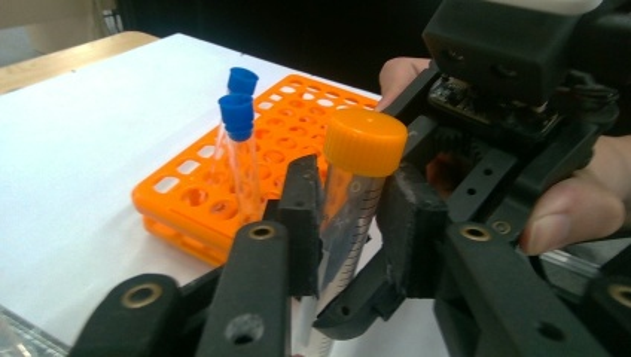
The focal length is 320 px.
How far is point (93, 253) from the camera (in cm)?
22.0
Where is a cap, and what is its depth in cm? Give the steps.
Position in the image: (365, 140)
Edges: (326, 133), (402, 152)
Size in the image = sqrt((402 - 326)^2 + (152 - 133)^2) = 78 px
Physical size: about 2.0 cm
Distance from the camera = focal length * physical size / size in the image = 320 * 2.0 / 78 = 8.2 cm
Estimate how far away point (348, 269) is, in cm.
9.9
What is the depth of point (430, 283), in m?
0.08
